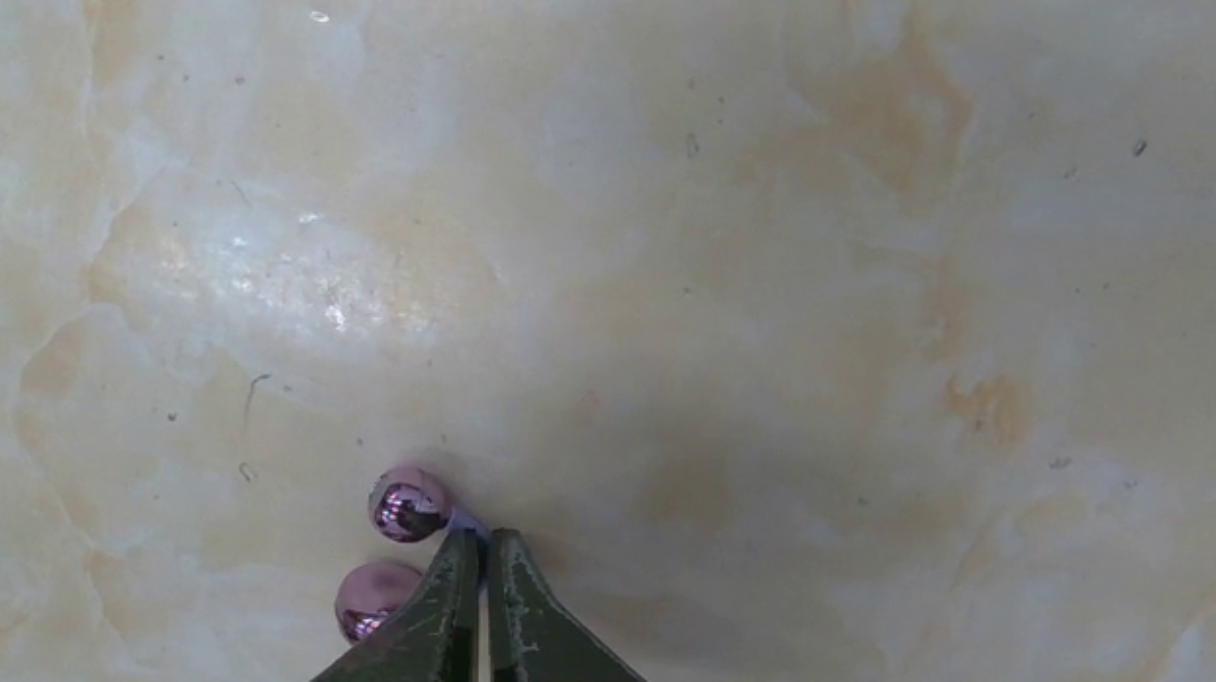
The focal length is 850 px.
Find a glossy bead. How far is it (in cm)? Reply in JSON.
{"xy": [383, 583], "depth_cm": 15.2}
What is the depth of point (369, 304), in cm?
13.6
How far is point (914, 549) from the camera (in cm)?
14.3
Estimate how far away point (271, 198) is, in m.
0.13
